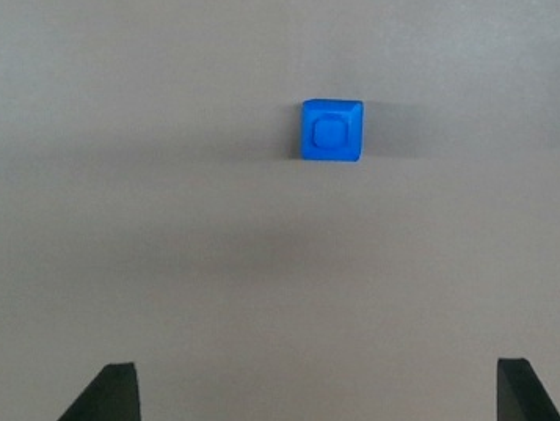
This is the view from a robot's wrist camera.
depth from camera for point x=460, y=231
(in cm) roughly 52.7 centimetres
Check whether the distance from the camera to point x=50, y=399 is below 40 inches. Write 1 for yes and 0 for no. 1
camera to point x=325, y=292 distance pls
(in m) roughly 0.559 metres
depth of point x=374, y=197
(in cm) roughly 53.3 centimetres
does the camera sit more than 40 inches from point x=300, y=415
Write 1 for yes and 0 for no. 0
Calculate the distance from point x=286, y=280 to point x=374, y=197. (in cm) roughly 11.1 centimetres
